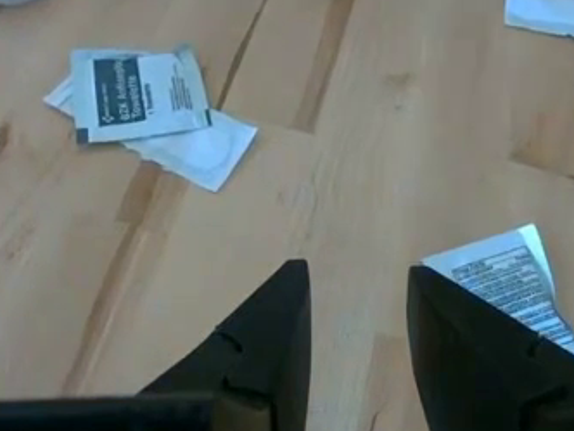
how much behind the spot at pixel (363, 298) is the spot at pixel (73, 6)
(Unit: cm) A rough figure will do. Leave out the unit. 6
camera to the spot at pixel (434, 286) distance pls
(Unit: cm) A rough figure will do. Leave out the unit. 9
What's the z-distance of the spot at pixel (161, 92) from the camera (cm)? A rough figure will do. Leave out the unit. 25
